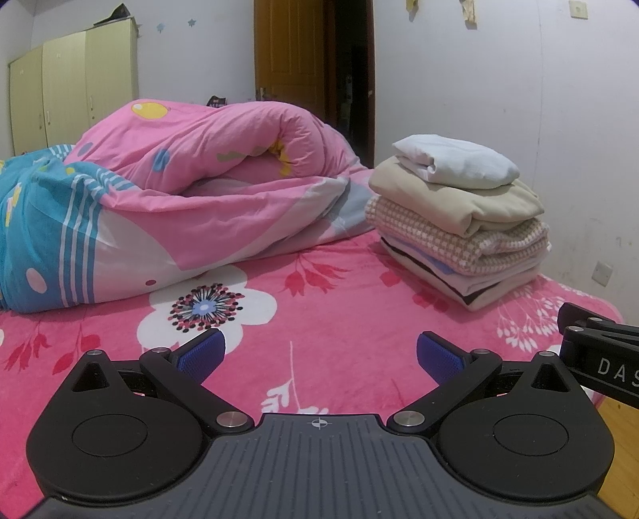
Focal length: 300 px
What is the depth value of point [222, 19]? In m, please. 1.73
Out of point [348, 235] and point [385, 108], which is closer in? point [348, 235]
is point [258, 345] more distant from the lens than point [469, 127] No.
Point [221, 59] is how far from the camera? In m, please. 1.89
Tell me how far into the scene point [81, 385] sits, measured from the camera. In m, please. 0.07
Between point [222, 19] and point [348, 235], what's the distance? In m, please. 2.33
